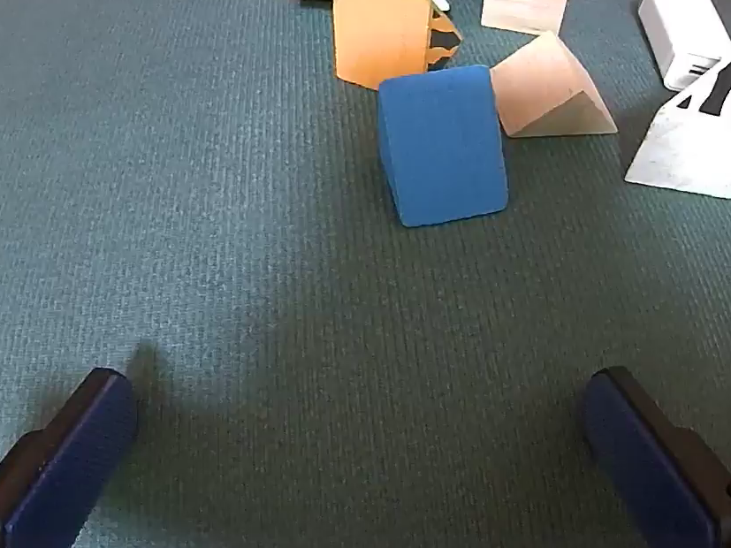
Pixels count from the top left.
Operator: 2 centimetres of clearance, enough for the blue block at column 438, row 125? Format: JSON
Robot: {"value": false}
